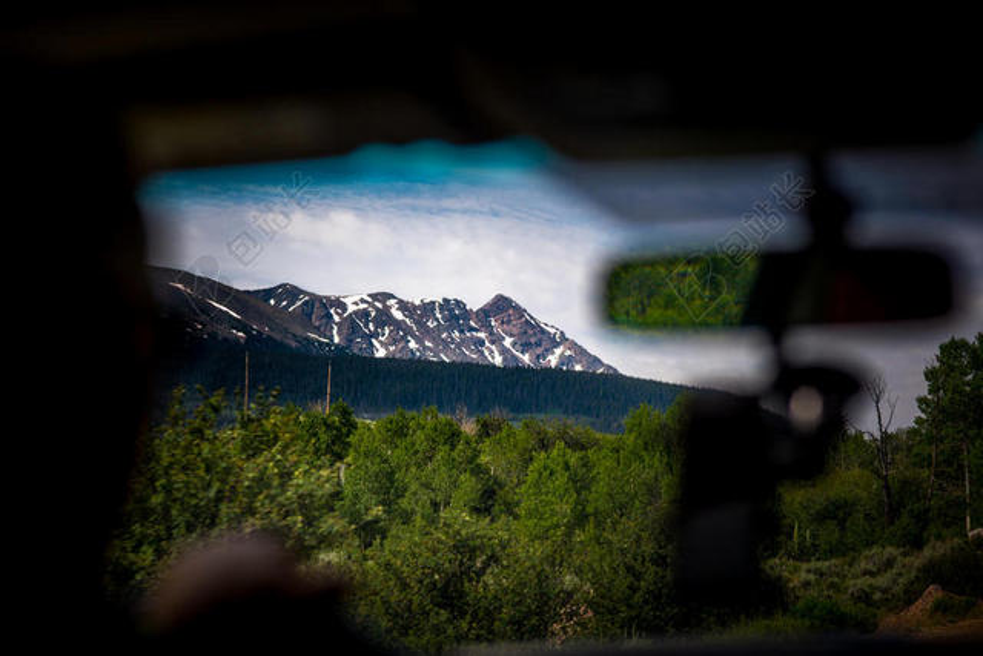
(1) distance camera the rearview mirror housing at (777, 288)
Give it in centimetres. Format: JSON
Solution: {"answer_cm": 66.3}
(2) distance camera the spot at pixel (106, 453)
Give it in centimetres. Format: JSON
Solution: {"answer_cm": 54.4}
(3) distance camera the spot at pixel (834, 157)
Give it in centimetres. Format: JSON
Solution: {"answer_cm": 65.0}
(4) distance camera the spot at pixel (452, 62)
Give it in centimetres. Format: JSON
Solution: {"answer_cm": 57.8}
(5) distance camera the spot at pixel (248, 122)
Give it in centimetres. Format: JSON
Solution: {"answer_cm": 59.5}
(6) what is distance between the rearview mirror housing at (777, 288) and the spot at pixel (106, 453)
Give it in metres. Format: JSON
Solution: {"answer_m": 0.450}
